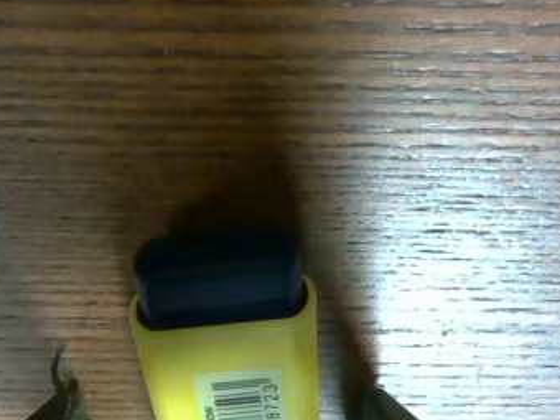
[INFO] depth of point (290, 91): 2.7 in
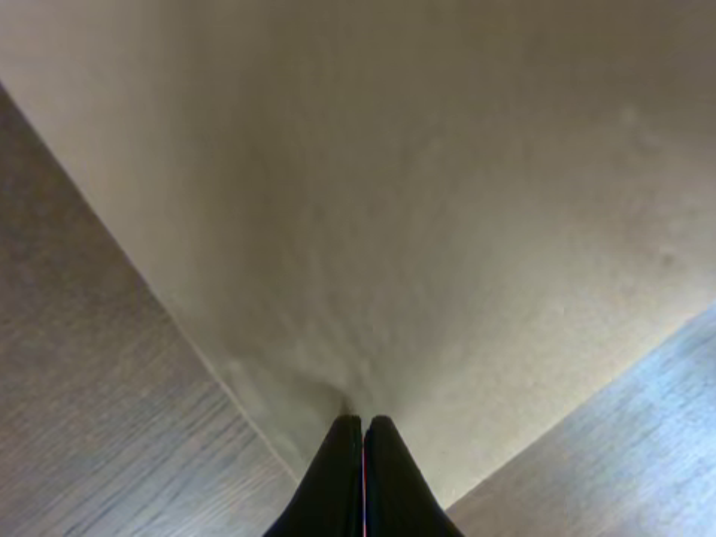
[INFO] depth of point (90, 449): 8.1 in
